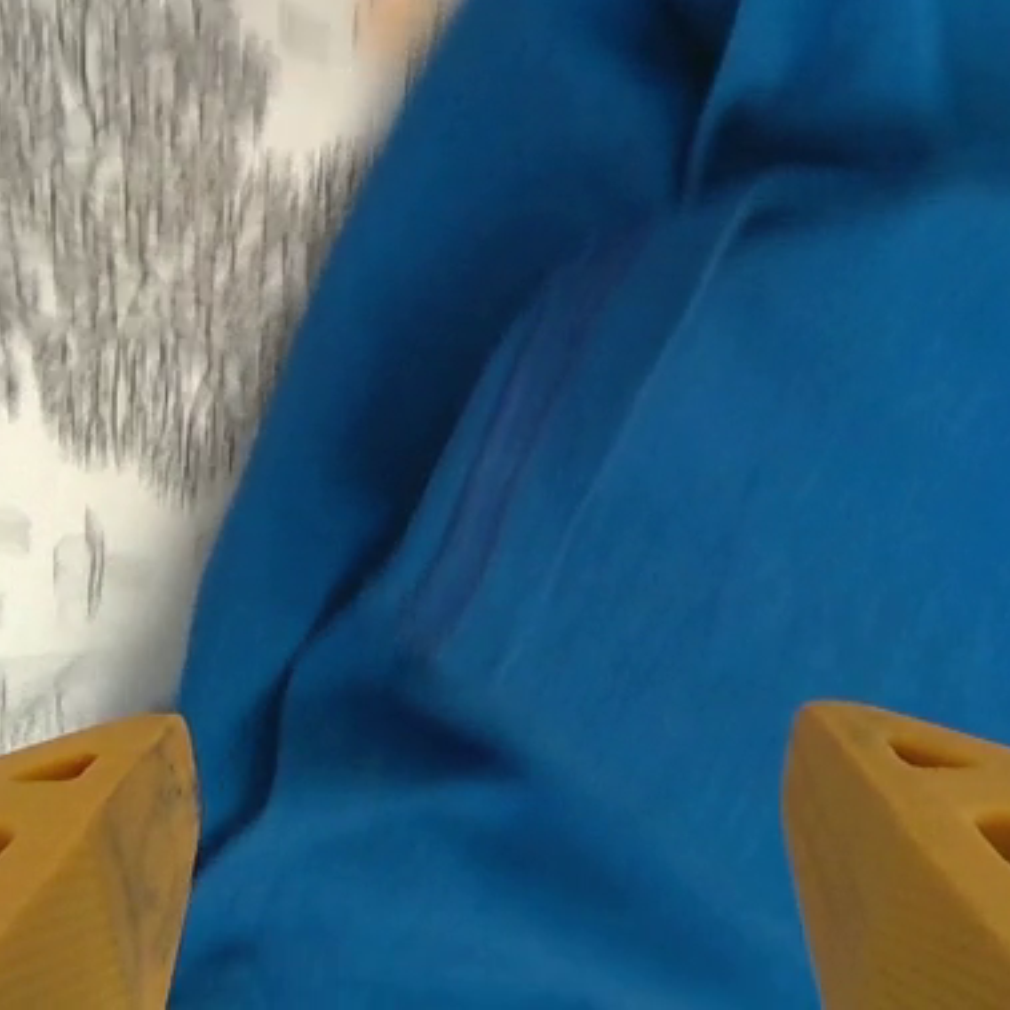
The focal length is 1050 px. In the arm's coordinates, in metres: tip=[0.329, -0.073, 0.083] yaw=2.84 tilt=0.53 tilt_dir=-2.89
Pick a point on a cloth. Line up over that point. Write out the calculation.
Cloth: pixel (27, 30)
Where the gripper would land: (280, 537)
Error right in the picture ≈ -0.028 m
Error up in the picture ≈ 0.071 m
Picture right, in the arm's axes = (cos(yaw), sin(yaw)) = (cos(2.84), sin(2.84)) = (-0.955, 0.297)
Picture up, in the arm's axes = (-sin(yaw), cos(yaw)) = (-0.297, -0.955)
Move = error right × picture right + error up × picture up = -0.028 × (-0.955, 0.297) + 0.071 × (-0.297, -0.955) = (0.006, -0.076) m
New position = tip + move = (0.329, -0.073) + (0.006, -0.076) = (0.335, -0.149) m
Length of the move = √(0.006² + (-0.076)²) = 0.076 m
Lined up to begin with (within 0.02 m)? 0.076 ≥ 0.02, so no
